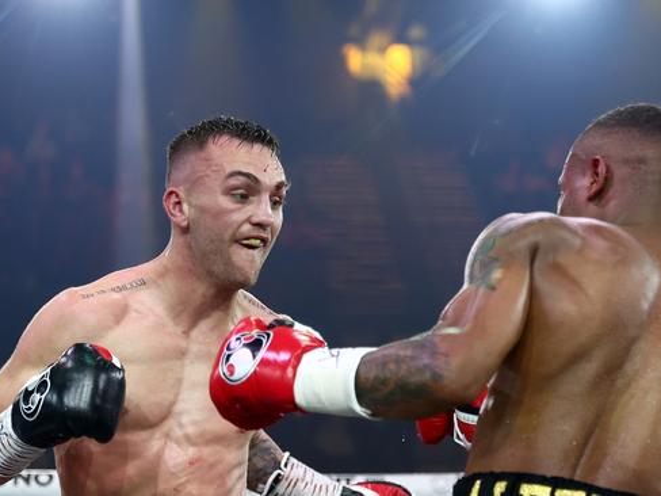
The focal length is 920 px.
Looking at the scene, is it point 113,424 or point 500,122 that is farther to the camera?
point 500,122

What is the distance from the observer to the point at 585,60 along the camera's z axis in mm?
5309

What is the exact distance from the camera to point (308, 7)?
5.36 meters

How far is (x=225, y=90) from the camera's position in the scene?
5.25 m

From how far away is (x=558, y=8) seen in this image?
208 inches

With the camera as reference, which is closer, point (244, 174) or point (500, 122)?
point (244, 174)

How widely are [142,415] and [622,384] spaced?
3.77ft

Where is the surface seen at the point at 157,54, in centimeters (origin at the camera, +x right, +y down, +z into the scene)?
(-97, -109, 525)

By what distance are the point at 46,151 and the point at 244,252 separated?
311cm

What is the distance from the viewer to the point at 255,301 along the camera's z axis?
2574 mm

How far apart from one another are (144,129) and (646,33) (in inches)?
116

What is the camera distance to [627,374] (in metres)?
1.42

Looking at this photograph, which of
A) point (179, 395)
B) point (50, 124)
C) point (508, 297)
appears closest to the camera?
point (508, 297)

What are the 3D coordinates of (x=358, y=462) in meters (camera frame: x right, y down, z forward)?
(0.14, 1.09, 4.70)

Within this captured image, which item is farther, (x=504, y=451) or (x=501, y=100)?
(x=501, y=100)

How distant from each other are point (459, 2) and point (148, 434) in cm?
390

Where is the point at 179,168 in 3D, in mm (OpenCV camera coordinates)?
(-394, -207, 2428)

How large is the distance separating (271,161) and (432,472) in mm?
2785

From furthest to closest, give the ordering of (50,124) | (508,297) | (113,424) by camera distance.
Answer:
(50,124) → (113,424) → (508,297)

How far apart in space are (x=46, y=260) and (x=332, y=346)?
1.59 m

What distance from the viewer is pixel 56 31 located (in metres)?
5.15

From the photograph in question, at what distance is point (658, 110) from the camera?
1667mm

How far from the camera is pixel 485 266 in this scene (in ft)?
4.70
